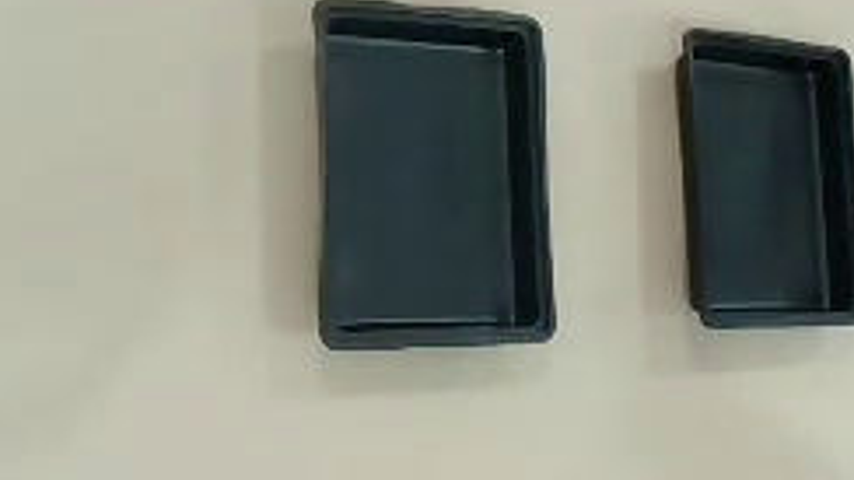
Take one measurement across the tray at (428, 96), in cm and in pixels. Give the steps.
True size ≈ 12.8 cm
Edge pixels: (325, 175), (545, 172)
Size in the image = sqrt((545 - 325)^2 + (175 - 172)^2) = 220 px
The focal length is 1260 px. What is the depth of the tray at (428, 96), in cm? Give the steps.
Distance = focal length * true size / size in the image = 1260 * 12.8 / 220 = 73.3 cm
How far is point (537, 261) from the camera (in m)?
0.72
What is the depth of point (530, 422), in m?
0.74
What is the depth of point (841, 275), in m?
0.84
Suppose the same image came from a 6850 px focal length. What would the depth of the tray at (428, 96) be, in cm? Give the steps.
Distance = focal length * true size / size in the image = 6850 * 12.8 / 220 = 398.5 cm
